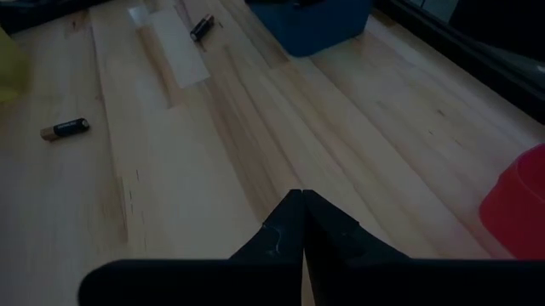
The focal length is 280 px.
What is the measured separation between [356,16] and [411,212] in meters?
0.236

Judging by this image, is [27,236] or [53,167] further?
[53,167]

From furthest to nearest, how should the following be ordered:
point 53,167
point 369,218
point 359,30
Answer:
1. point 359,30
2. point 53,167
3. point 369,218

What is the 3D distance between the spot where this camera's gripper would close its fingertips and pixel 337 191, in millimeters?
140

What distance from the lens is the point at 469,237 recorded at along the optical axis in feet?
0.680

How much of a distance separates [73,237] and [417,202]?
1.001 ft

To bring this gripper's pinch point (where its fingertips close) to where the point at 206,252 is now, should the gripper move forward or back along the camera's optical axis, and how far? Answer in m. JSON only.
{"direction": "forward", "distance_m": 0.118}

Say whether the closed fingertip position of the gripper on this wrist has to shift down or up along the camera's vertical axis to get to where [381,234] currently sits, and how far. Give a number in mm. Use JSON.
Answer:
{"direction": "down", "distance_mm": 45}

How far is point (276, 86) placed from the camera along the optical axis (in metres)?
0.323

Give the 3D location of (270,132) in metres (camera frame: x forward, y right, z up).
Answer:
(0.287, -0.005, 0.023)

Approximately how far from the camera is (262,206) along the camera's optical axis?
9.56 inches

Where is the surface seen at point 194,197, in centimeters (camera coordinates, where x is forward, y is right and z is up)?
(25.6, -7.5, -4.0)

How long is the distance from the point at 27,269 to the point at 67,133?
149mm

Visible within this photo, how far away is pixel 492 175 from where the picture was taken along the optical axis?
231 millimetres

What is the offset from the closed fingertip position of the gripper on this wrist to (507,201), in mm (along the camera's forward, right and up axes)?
(69, 142, -13)

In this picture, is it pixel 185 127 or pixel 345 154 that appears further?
pixel 185 127

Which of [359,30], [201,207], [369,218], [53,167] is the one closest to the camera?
[369,218]

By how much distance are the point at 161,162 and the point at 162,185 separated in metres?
0.028

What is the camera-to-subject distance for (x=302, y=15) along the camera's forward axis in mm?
293

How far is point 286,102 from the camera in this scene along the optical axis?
0.307m

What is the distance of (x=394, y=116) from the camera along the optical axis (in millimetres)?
278

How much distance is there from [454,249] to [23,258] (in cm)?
36.2

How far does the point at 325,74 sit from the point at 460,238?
212 mm

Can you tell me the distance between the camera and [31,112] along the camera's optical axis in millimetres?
352

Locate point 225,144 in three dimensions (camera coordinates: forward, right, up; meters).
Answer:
(0.285, -0.051, 0.010)

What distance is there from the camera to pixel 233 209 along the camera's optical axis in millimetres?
245

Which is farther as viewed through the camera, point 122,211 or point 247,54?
point 247,54
